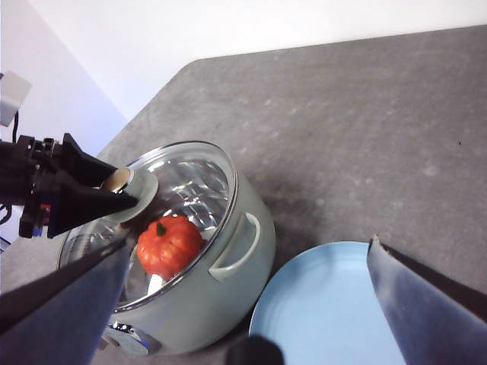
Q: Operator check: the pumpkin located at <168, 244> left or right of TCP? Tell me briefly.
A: Hmm, left.
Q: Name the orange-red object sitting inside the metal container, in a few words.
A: A small pumpkin
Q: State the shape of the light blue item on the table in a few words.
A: Round and flat
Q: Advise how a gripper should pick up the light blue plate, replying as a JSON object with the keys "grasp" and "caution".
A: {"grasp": "pinch the rim with one finger above and one below", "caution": "keep it level and avoid bumping the metal pot beside it"}
